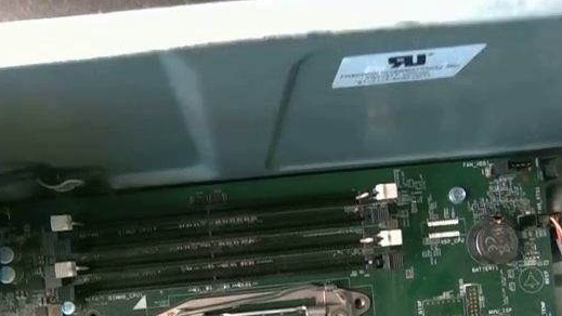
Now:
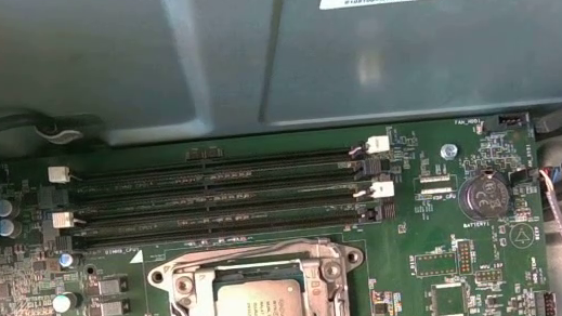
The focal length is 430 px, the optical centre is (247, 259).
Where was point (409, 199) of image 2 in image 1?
[417, 243]
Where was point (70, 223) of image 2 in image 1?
[73, 272]
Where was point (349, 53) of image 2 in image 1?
[359, 117]
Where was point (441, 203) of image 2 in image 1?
[449, 248]
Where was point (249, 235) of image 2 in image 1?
[254, 281]
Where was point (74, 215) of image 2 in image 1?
[76, 263]
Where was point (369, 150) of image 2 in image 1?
[377, 197]
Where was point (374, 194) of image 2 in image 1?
[381, 241]
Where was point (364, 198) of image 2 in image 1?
[371, 245]
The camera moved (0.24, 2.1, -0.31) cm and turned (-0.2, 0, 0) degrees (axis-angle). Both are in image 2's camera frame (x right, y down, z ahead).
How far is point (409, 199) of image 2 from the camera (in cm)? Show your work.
Match in image 1: (417, 243)
Lens distortion: small
Without the rotation = (417, 243) rotated by (0.2, 0, 0) degrees = (417, 241)
Disparity in y = 241 − 199 = 42 px
Pixels from centre = 241 − 259 = -18 px
Depth = (focal length × move down − pixels from centre × move ahead) ÷ disparity = (430 × 2.1 − (-18) × (-0.31)) ÷ 42 = (903 − 5.58) ÷ 42 = 897.42 ÷ 42 = 21.4 cm
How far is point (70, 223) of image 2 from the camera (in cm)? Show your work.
Match in image 1: (73, 272)
Lens distortion: small
Without the rotation = (73, 272) rotated by (0.2, 0, 0) degrees = (73, 270)
Disparity in y = 270 − 223 = 47 px
Pixels from centre = 270 − 259 = 11 px
Depth = (focal length × move down − pixels from centre × move ahead) ÷ disparity = (430 × 2.1 − 11 × (-0.31)) ÷ 47 = (903 − (-3.41)) ÷ 47 = 906.41 ÷ 47 = 19.3 cm
